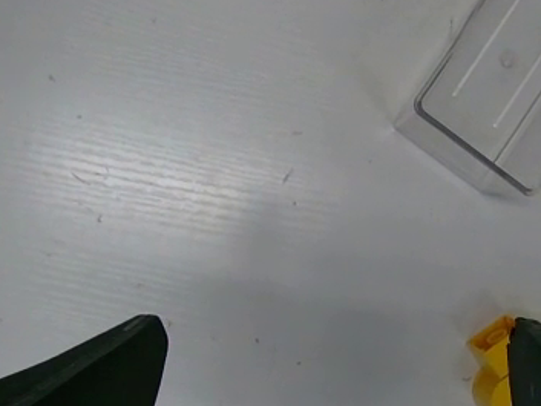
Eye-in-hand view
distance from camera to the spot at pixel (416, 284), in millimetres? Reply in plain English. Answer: Roughly 361 mm.
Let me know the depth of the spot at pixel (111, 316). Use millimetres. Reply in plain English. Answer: Its depth is about 357 mm.
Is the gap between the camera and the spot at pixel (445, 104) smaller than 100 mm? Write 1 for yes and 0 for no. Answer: 0
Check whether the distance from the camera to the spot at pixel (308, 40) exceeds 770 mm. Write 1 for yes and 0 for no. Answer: 0
